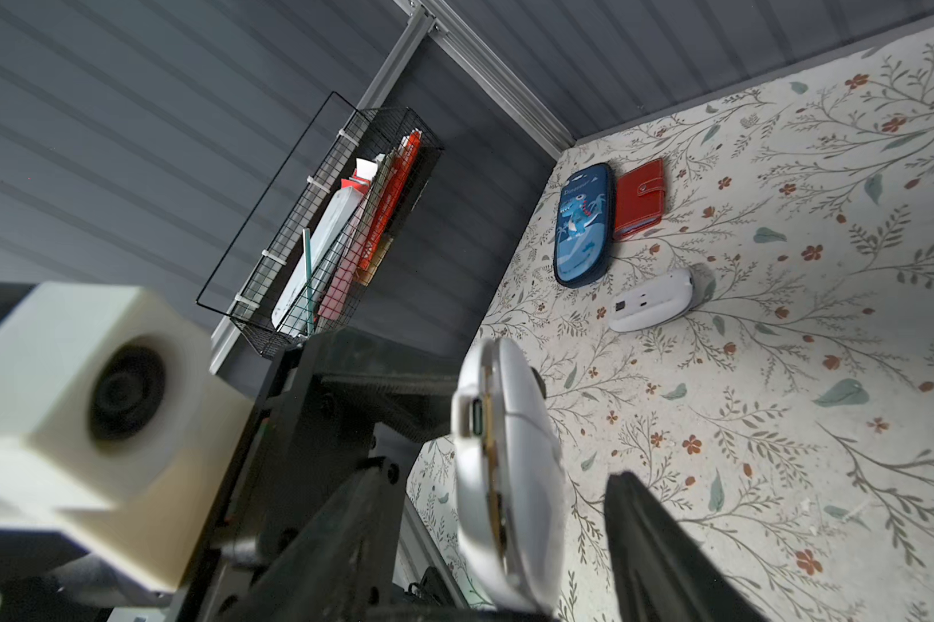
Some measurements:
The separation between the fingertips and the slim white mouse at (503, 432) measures 0.02m.
